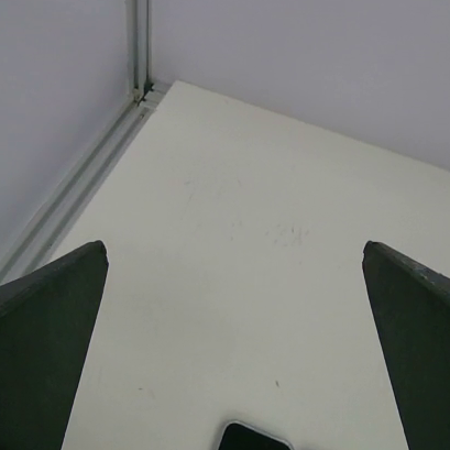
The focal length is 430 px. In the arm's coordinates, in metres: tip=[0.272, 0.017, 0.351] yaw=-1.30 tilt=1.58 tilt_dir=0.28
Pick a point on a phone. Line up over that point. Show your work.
Phone: at (242, 442)
Going straight down, the gripper lands at: (186, 445)
Gap right in the picture ≈ 0.052 m
Gap up in the picture ≈ 0.002 m
Picture right, in the arm's axes = (cos(yaw), sin(yaw)) = (cos(-1.30), sin(-1.30)) = (0.267, -0.964)
Picture up, in the arm's axes = (-sin(yaw), cos(yaw)) = (0.964, 0.267)
Move = gap right × picture right + gap up × picture up = 0.052 × (0.267, -0.964) + 0.002 × (0.964, 0.267) = (0.016, -0.050) m
Goal = tip + move = (0.272, 0.017) + (0.016, -0.050) = (0.288, -0.033) m
Distance to move = √(0.016² + (-0.050)²) = 0.052 m
Lined up before moving (within 0.02 m)? 0.052 ≥ 0.02, so no
